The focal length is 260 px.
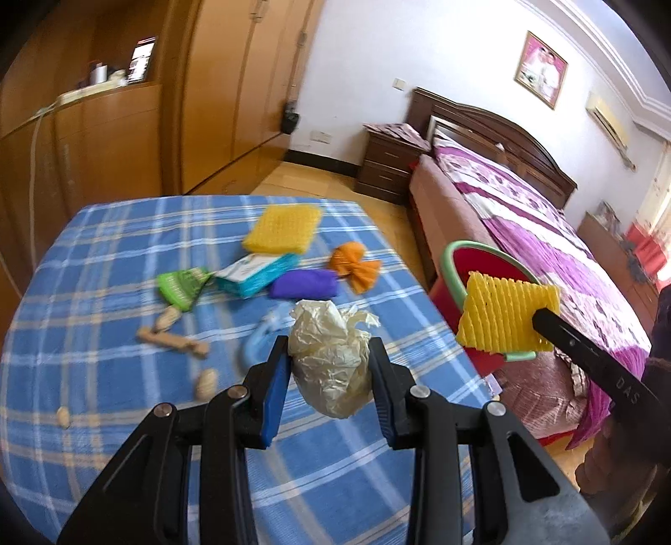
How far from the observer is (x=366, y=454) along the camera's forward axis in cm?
17.5

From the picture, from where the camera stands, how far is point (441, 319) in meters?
0.315

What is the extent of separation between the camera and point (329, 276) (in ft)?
0.940

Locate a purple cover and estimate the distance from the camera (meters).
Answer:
(545, 235), 1.092 meters

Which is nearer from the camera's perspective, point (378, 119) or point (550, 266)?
point (550, 266)

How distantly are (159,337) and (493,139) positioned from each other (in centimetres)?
257.8

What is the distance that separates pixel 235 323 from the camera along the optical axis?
24.1 cm

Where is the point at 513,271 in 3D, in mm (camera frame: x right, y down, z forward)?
(377, -12, 438)

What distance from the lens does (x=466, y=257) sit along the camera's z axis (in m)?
0.460

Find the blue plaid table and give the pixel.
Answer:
[105,260]

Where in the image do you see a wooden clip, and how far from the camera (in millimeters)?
(174, 342), 195 millimeters

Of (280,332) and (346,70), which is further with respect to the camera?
(346,70)

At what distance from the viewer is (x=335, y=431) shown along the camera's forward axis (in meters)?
0.186

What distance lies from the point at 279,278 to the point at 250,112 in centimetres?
116.3

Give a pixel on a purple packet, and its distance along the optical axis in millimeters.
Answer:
[304, 284], 279 millimeters

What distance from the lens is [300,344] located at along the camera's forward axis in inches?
3.97

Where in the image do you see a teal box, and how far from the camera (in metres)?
(256, 273), 0.249 metres

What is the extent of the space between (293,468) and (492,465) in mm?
163

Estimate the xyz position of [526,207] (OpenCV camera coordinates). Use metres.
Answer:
(1.437, -0.516, 1.445)

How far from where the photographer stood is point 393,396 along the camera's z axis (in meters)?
0.076

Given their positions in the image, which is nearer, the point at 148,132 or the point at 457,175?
the point at 148,132

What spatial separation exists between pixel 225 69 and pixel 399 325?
1.003 m

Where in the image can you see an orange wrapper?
[357,268]
